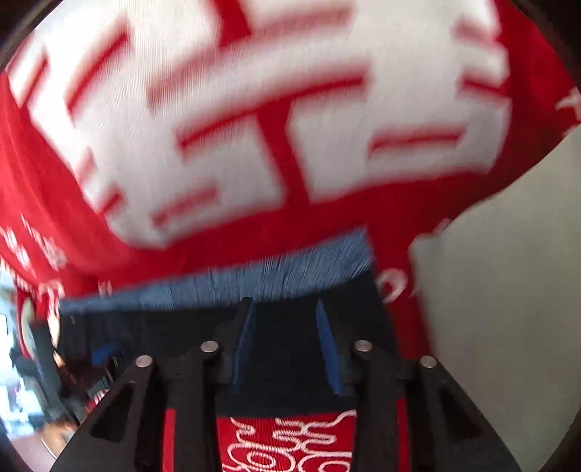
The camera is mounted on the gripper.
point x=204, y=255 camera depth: 217 mm
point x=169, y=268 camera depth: 242 mm
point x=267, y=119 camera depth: 118 mm
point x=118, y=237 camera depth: 188 mm
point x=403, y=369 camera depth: 65 mm
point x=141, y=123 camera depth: 102 mm
